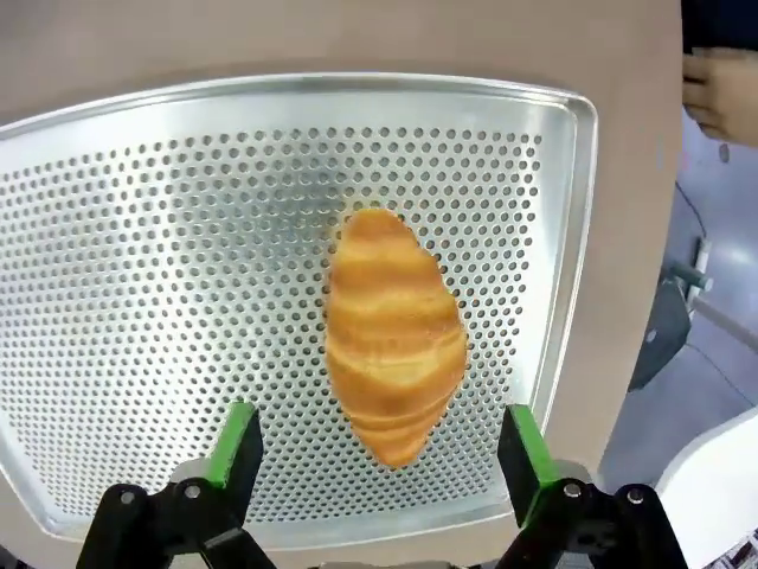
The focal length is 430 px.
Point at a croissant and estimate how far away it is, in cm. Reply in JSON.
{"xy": [393, 333], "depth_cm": 18.0}
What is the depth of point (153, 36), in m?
0.153
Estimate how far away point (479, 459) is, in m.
0.284
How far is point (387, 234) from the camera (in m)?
0.180
